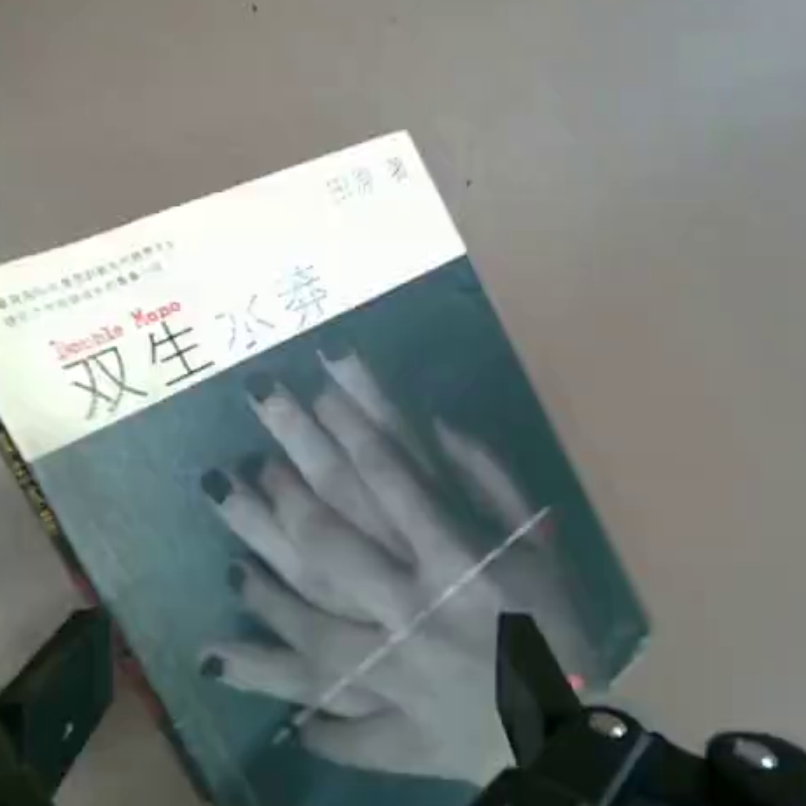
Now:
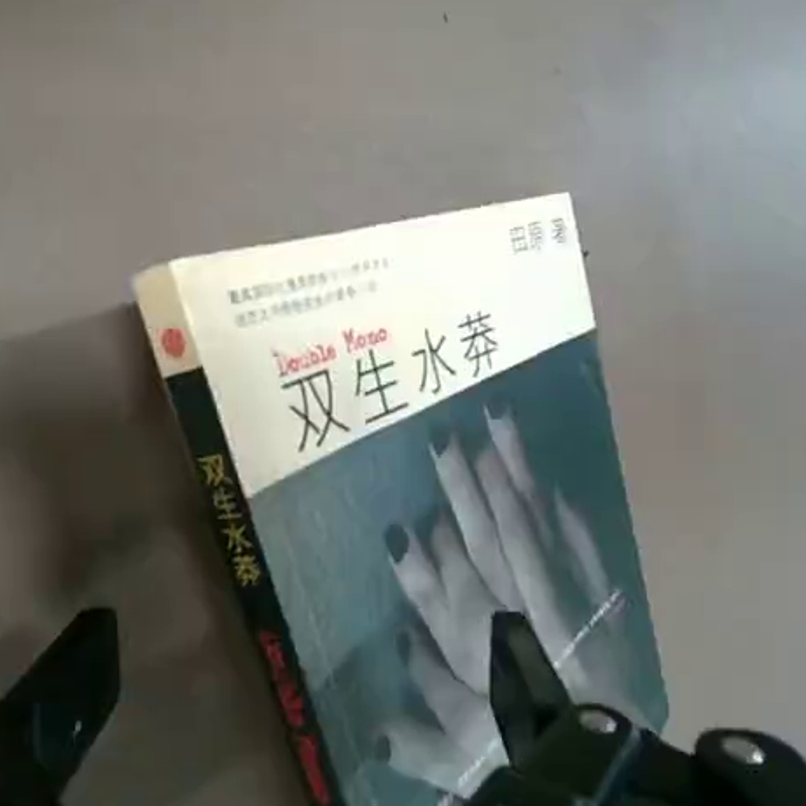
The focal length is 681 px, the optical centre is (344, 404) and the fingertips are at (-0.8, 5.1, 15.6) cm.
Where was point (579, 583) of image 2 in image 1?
[482, 504]
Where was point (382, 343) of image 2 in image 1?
[175, 314]
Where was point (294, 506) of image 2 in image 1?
[85, 465]
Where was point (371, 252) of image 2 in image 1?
[152, 238]
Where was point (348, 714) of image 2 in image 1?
[165, 637]
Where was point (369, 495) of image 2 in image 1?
[177, 447]
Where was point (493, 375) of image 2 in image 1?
[326, 320]
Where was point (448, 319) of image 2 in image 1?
[258, 278]
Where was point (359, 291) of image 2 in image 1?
[143, 274]
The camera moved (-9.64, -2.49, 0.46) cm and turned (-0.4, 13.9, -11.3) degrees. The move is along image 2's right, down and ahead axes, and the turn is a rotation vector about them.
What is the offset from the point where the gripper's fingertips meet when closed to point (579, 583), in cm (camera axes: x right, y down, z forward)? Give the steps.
In image 1: (482, 504)
Lens distortion: small
With the camera's turn undone = (482, 504) rotated by (0.4, -13.9, 11.3) degrees = (295, 506)
Shift in x = 295 - 579 = -284 px
Pixels from centre = 295 - 344 = -49 px
Depth = (focal length × move right - pixels from centre × move ahead) / shift = (681 × (-9.64) - (-49) × 0.46) / (-284) = (-6564.84 - (-22.54)) / (-284) = -6542.3 / (-284) = 23.0 cm
Right of the camera = (x - centre x) × depth / focal length = (579 - 344) × 23.0 / 681 = 7.9 cm
Down from the camera = (y - centre y) × depth / focal length = (583 - 404) × 23.0 / 681 = 6.0 cm
From the fingertips = (right, down, depth) - fingertips = (7.9, 6.0, 23.0) - (-0.8, 5.1, 15.6) = (8.7, 0.9, 7.4) cm
Would the fingertips close on that exact spot? no
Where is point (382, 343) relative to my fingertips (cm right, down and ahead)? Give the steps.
In image 1: (175, 314)
Lens distortion: small
With the camera's turn undone = (175, 314) rotated by (0.4, -13.9, 11.3) degrees = (10, 249)
Shift in x = 10 - 382 = -372 px
Pixels from centre = 10 - 344 = -334 px
Depth = (focal length × move right - pixels from centre × move ahead) / shift = (681 × (-9.64) - (-334) × 0.46) / (-372) = (-6564.84 - (-153.64)) / (-372) = -6411.2 / (-372) = 17.2 cm
Right of the camera = (x - centre x) × depth / focal length = (382 - 344) × 17.2 / 681 = 1.0 cm
Down from the camera = (y - centre y) × depth / focal length = (343 - 404) × 17.2 / 681 = -1.5 cm
From the fingertips = (right, down, depth) - fingertips = (1.0, -1.5, 17.2) - (-0.8, 5.1, 15.6) = (1.8, -6.6, 1.6) cm
Would the fingertips close on that exact spot? no
